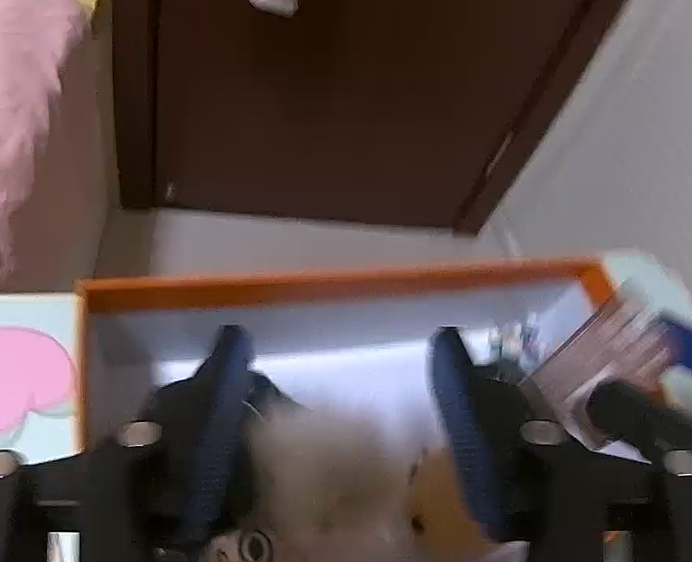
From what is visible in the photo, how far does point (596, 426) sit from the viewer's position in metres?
0.13

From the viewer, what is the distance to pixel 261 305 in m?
0.18

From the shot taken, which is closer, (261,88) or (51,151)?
(51,151)

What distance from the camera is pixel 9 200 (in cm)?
36.1

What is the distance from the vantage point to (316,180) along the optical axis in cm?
91.7

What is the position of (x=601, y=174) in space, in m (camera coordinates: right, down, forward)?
(0.449, -0.173, 0.757)

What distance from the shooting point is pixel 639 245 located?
67.9 cm

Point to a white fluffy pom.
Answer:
(324,471)

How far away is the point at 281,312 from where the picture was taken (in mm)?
187

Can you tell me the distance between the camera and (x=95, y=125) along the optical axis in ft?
2.13

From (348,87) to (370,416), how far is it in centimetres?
63.8

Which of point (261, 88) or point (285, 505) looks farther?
point (261, 88)

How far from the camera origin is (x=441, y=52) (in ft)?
2.29

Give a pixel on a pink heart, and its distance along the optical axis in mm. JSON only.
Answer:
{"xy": [18, 388], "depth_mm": 176}

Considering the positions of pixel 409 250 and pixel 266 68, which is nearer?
pixel 266 68

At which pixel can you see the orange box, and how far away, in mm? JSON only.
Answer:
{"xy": [340, 281], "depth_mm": 180}

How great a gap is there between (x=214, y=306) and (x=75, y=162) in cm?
52.1

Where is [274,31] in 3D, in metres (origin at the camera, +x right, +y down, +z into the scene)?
(-0.104, -0.359, 0.637)
